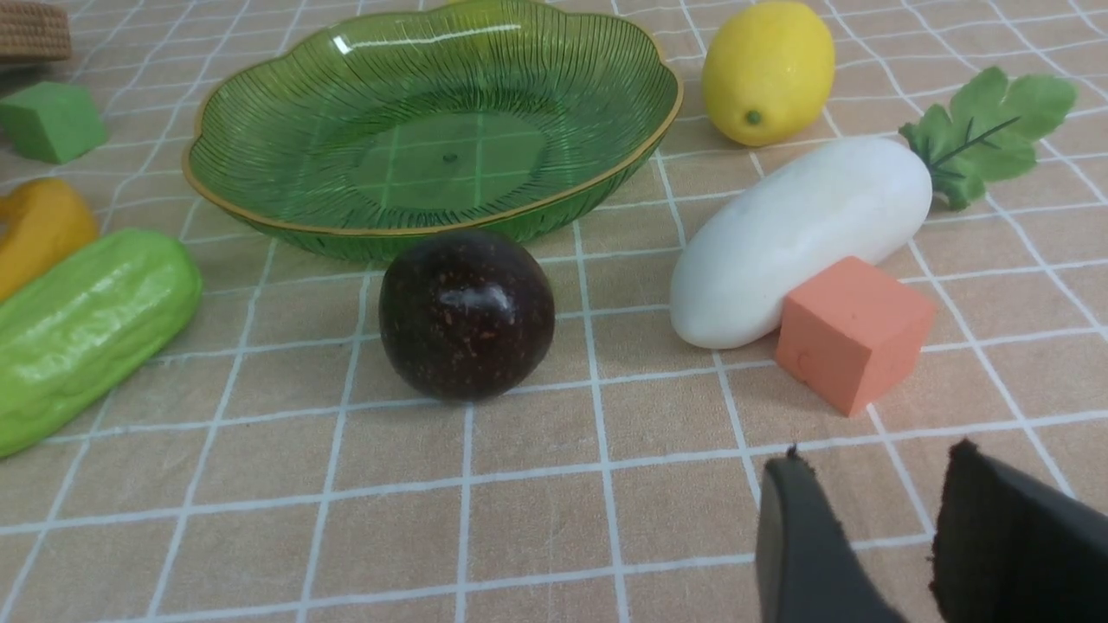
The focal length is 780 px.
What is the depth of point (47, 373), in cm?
28.4
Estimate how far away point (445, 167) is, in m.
0.42
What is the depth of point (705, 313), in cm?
28.2
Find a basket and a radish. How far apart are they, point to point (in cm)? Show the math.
Basket: pixel (40, 33), depth ≈ 49.4 cm
Radish: pixel (840, 204), depth ≈ 28.0 cm
Offset across the image ≈ 45.3 cm
Depth offset = 49.4 - 28.0 = 21.4 cm
Straight-line distance = √(offset across the image² + depth offset²) = √(45.3² + 21.4²) = 50.1 cm
